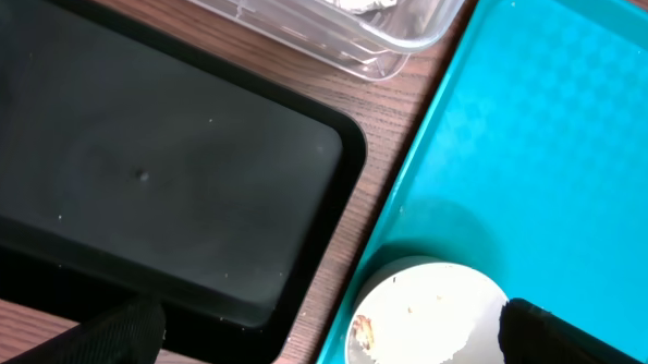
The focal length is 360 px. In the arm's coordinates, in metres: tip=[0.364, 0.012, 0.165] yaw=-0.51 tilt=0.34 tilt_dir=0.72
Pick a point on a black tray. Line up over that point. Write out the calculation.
Black tray: pixel (148, 176)
Spot straight below the gripper: (305, 202)
Offset right in the picture ≈ -0.109 m
Offset up in the picture ≈ 0.019 m
Picture right, in the arm's axes = (cos(yaw), sin(yaw)) = (cos(-0.51), sin(-0.51)) = (0.873, -0.488)
Picture up, in the arm's axes = (-sin(yaw), cos(yaw)) = (0.488, 0.873)
Move = offset right · picture right + offset up · picture up = -0.109 · (0.873, -0.488) + 0.019 · (0.488, 0.873) = (-0.086, 0.070) m
Goal = tip + move = (0.364, 0.012) + (-0.086, 0.070) = (0.278, 0.082) m
Distance to move = √((-0.086)² + 0.070²) = 0.111 m
Lined up to begin with (within 0.02 m)? 0.111 ≥ 0.02, so no
